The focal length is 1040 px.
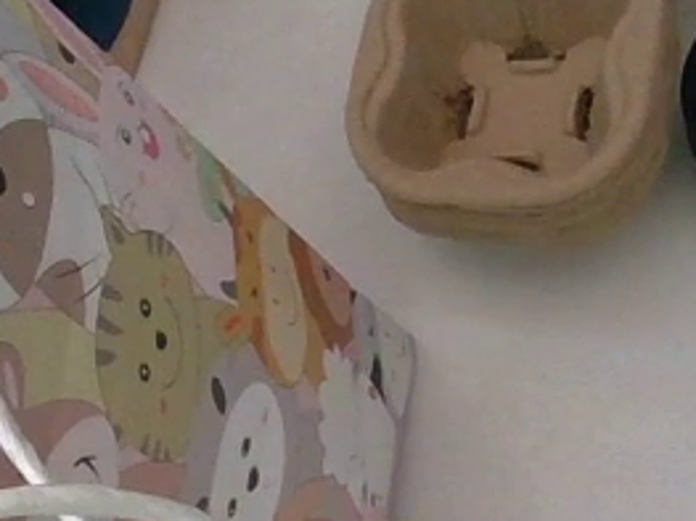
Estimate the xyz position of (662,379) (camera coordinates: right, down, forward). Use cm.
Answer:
(11.4, 4.4, 38.0)

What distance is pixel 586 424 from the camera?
0.383 metres

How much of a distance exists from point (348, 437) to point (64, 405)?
15.0 cm

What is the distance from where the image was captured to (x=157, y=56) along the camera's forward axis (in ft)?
1.757

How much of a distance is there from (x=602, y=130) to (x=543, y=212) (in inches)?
1.43

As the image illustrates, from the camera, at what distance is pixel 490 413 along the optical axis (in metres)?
0.398

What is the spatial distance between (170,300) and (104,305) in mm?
27

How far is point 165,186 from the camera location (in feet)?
0.817

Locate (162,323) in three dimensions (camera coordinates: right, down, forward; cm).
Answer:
(-4.2, 1.5, 23.7)

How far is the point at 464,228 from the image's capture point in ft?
1.202

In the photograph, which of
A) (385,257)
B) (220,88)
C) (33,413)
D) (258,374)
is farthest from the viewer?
(220,88)

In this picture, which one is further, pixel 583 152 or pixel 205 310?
pixel 583 152

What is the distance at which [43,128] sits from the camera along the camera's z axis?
0.683 feet

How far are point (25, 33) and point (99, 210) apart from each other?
3.8 cm

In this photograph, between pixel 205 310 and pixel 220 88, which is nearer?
pixel 205 310

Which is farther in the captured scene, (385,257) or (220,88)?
(220,88)

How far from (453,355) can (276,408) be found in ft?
0.462

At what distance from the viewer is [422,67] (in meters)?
0.392

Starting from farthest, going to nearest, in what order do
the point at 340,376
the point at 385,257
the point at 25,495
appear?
the point at 385,257
the point at 340,376
the point at 25,495

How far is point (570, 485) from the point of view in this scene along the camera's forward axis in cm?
37.6

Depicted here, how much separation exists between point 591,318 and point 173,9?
27.6 cm

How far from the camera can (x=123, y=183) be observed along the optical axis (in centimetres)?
23.1

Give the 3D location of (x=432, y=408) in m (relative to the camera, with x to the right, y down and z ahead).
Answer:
(0.033, 0.059, 0.408)
